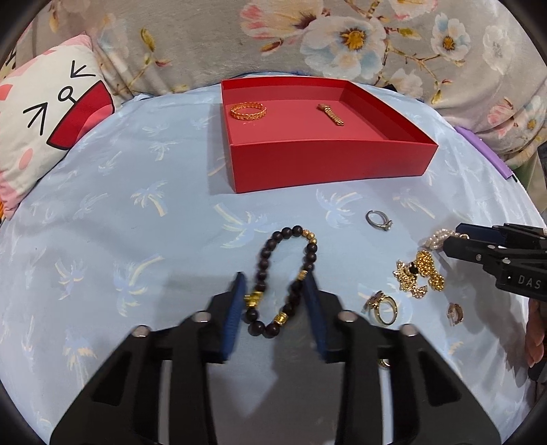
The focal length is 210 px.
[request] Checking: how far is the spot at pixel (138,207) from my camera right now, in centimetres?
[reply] 16.6
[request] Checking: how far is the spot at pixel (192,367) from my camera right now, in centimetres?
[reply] 5.0
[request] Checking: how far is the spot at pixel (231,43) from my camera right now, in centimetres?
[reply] 33.9
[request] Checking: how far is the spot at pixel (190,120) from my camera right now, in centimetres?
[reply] 28.4
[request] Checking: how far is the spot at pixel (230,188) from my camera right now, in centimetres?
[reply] 18.5
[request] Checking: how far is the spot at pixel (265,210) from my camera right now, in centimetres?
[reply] 16.9
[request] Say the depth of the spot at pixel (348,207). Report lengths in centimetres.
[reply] 17.5
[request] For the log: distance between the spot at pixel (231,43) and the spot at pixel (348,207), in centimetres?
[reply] 45.0
